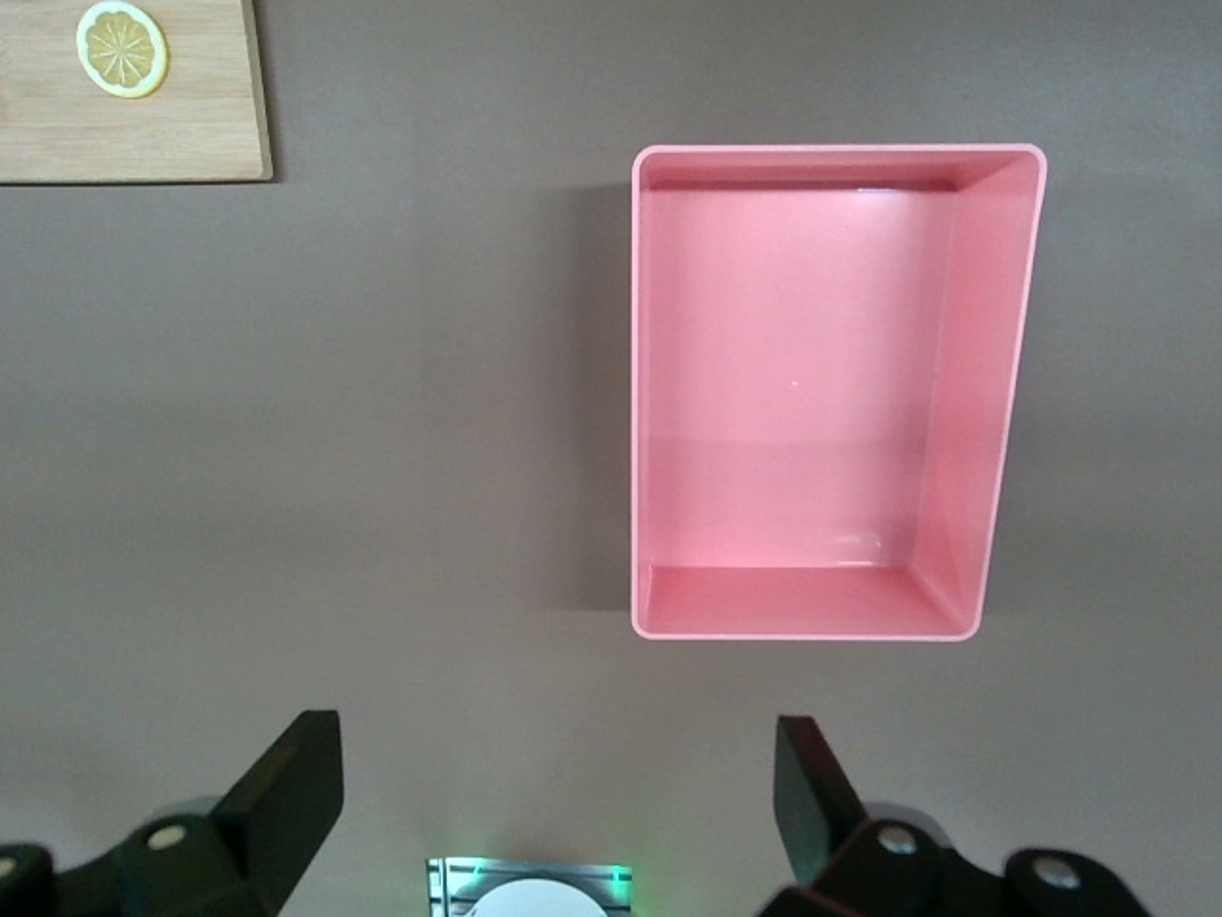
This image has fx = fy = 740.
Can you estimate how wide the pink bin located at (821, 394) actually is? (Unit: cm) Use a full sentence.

Side to side, the width of the pink bin located at (821, 394) is about 25.9 cm.

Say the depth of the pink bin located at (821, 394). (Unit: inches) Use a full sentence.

The camera sees the pink bin located at (821, 394) at a depth of 22.2 in.

